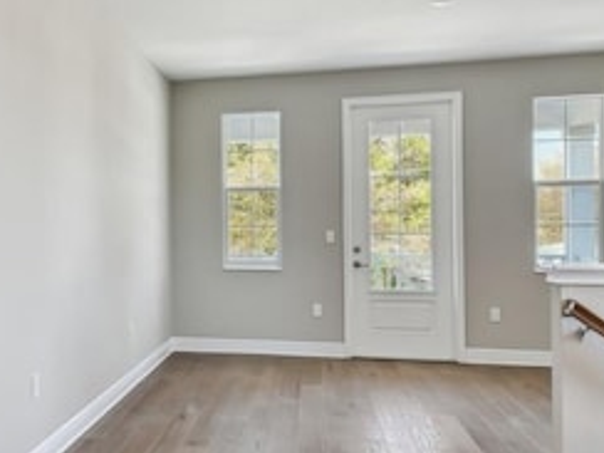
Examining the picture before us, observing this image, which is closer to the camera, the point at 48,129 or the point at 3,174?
the point at 3,174

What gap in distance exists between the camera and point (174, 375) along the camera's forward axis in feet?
18.4

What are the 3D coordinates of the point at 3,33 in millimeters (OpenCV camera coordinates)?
(-1284, -843, 2853)

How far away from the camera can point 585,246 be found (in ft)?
22.0

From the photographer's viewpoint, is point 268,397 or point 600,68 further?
point 600,68

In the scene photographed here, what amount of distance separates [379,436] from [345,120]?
3225 mm

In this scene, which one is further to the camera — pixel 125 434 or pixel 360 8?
pixel 360 8

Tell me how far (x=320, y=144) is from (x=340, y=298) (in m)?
1.41

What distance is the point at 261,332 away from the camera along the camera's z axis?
6.72m

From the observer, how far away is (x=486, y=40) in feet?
19.6

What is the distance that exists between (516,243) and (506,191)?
1.47 ft

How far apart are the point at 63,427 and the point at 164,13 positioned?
8.98ft

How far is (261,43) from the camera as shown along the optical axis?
5568mm

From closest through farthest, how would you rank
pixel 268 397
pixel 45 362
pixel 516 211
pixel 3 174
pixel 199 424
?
pixel 3 174
pixel 45 362
pixel 199 424
pixel 268 397
pixel 516 211

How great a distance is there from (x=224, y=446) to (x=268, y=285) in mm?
2965

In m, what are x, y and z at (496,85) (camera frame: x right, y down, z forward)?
(1.56, -1.21, 6.66)

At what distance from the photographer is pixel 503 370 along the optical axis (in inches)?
254

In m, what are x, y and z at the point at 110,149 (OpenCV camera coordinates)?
(-1.29, -0.52, 4.58)

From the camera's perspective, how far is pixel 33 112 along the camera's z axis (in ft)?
10.5

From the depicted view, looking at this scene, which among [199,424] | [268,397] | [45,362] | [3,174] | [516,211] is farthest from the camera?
[516,211]

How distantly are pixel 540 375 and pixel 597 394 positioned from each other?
3.07 metres

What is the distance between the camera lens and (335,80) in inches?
264

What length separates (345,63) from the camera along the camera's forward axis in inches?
252
